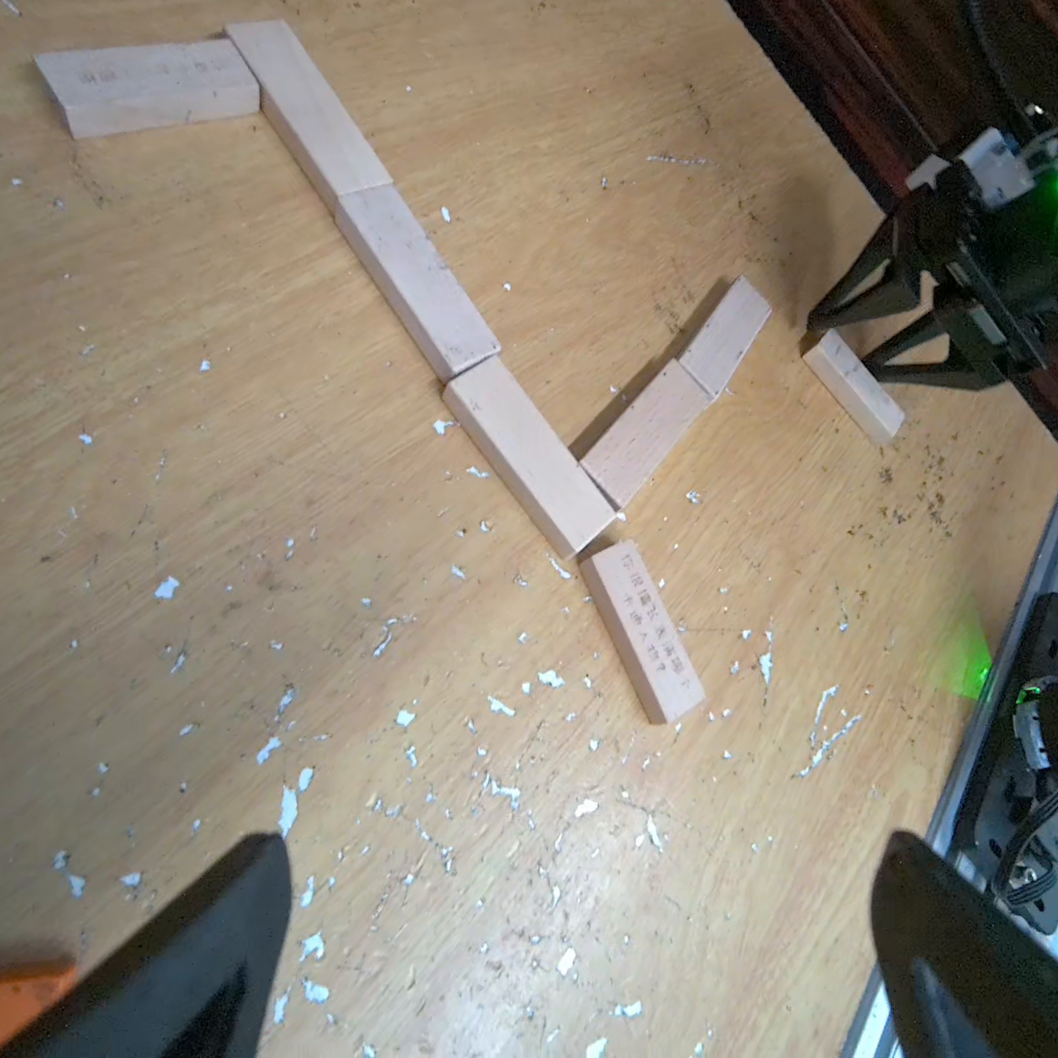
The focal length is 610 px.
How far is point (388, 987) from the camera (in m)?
0.202
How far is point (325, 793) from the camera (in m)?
0.211
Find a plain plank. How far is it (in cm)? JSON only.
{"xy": [118, 90], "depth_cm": 24.2}
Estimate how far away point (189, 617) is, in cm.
20.9
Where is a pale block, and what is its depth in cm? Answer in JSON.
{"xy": [520, 444], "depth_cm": 27.4}
